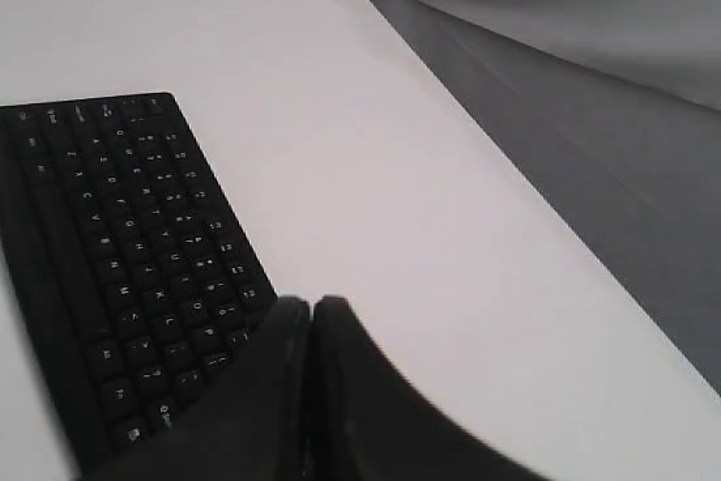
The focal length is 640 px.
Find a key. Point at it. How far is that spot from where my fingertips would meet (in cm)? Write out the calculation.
Where the fingertips would meet: pixel (310, 376), depth ≈ 12.0 cm
Key: pixel (118, 395), depth ≈ 34.3 cm
Ahead = object depth - fingertip depth = 34.3 - 12.0 = 22.3 cm
Right of the fingertips ≈ -9.9 cm
Down from the fingertips ≈ 7.2 cm
Straight-line distance = sqrt(ahead^2 + right^2 + down^2) = sqrt(22.3^2 + (-9.9)^2 + 7.2^2) = 25.4 cm
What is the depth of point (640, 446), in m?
0.486
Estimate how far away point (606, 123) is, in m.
1.000
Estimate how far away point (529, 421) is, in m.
0.462
